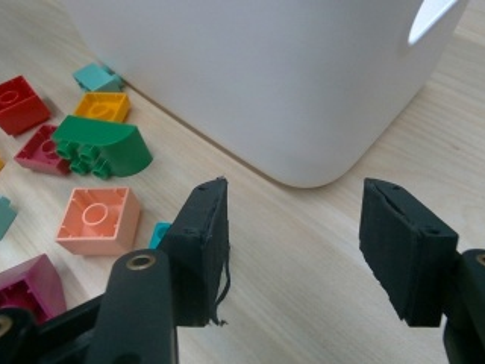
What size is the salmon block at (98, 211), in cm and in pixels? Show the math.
Actual span ≈ 3.6 cm
Edges: (98, 188), (98, 255)
Apparent span = 255 − 188 = 67 px
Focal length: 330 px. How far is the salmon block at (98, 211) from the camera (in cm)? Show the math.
Distance from the camera = focal length × actual span ÷ apparent span = 330 × 3.6 ÷ 67 = 17.7 cm
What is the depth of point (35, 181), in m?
0.21
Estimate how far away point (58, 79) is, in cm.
27.3
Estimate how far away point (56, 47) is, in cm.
30.0
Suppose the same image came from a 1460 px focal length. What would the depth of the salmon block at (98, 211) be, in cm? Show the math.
Distance from the camera = focal length × actual span ÷ apparent span = 1460 × 3.6 ÷ 67 = 78.4 cm
